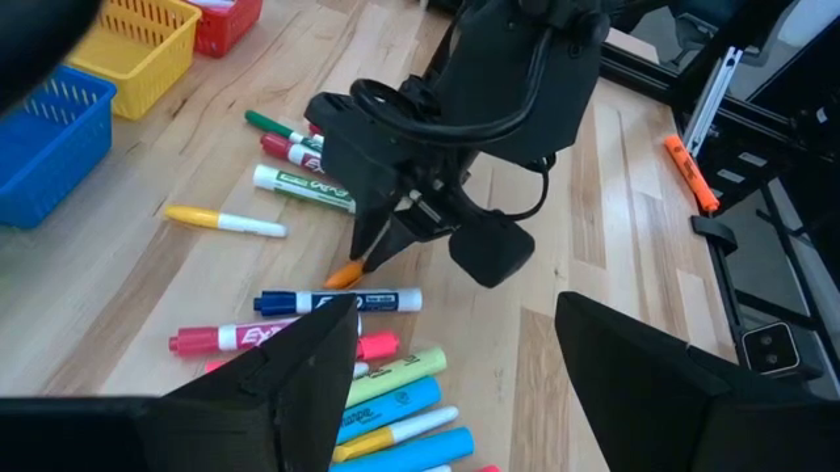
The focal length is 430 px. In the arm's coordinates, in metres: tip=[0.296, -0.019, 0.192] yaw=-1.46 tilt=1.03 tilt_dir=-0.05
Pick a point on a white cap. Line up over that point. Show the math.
White cap: pixel (267, 172)
Going straight down, the gripper lands at: (360, 461)
Offset right in the image ≈ -0.099 m
Offset up in the image ≈ 0.207 m
Image right, in the arm's axes = (cos(yaw), sin(yaw)) = (cos(-1.46), sin(-1.46)) = (0.111, -0.994)
Image up, in the arm's axes = (-sin(yaw), cos(yaw)) = (0.994, 0.111)
Move = offset right · image right + offset up · image up = -0.099 · (0.111, -0.994) + 0.207 · (0.994, 0.111) = (0.195, 0.121) m
New position = tip + move = (0.296, -0.019) + (0.195, 0.121) = (0.491, 0.102) m
Length of the move = √(0.195² + 0.121²) = 0.229 m
Lined up already (within 0.02 m)? 0.229 ≥ 0.02, so no
